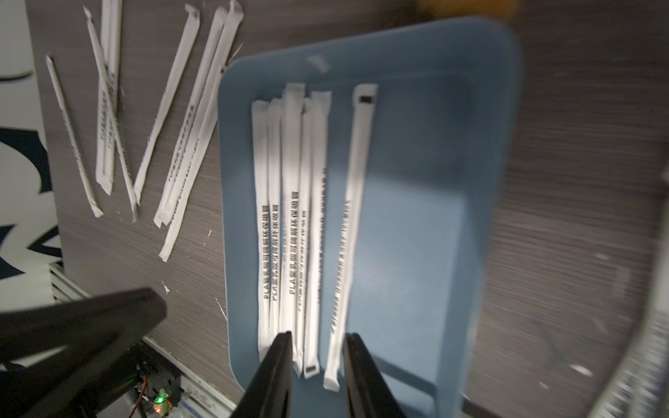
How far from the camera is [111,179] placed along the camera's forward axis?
0.326 meters

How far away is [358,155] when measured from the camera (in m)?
0.172

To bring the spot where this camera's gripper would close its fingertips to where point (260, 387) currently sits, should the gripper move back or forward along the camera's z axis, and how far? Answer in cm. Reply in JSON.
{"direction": "back", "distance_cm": 3.0}

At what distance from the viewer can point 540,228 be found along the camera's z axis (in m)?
0.138

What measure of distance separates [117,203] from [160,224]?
0.331 ft

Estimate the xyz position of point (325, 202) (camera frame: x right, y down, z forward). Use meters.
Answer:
(0.000, -0.006, 0.191)

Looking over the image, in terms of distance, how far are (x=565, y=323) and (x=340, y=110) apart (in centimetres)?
19.1

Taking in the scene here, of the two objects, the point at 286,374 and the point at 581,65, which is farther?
the point at 581,65

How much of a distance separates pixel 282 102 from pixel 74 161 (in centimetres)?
40.8

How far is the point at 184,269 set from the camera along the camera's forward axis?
297 mm

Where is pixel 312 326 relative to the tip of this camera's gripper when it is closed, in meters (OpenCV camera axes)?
(-0.012, 0.047, 0.116)

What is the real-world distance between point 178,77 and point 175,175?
98 millimetres

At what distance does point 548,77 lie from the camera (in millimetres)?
126

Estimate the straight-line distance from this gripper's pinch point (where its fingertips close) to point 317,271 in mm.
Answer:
106

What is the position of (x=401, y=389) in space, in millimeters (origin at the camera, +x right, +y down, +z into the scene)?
(63, 137, 191)

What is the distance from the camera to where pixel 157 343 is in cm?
35.9

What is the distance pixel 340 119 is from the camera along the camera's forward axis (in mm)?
174

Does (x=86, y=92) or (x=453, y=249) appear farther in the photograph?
(x=86, y=92)

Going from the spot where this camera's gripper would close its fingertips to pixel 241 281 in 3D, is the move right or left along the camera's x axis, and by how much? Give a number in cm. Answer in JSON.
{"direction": "left", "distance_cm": 7.4}

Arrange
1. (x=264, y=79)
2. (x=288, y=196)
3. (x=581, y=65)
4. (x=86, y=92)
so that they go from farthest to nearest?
1. (x=86, y=92)
2. (x=288, y=196)
3. (x=264, y=79)
4. (x=581, y=65)

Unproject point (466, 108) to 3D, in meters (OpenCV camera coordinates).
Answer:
(0.085, -0.056, 0.140)

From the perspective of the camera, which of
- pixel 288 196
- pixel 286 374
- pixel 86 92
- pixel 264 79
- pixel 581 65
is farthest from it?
pixel 86 92

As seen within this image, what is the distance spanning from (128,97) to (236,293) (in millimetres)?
275

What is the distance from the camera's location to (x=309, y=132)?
0.601ft

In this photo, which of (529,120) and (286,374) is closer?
(286,374)

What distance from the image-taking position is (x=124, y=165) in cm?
30.4

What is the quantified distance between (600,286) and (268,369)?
182 millimetres
